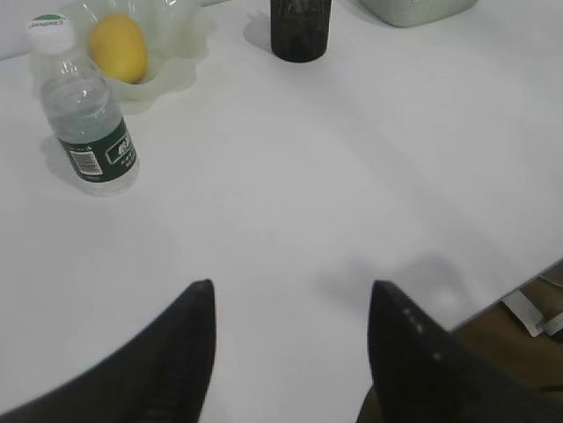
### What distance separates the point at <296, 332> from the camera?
~35.3 centimetres

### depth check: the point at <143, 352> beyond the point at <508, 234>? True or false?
False

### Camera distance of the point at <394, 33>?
~62.3 centimetres

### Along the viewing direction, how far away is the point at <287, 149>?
~48.0 centimetres

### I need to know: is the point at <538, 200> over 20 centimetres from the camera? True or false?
True

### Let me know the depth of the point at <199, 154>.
~47.5 centimetres

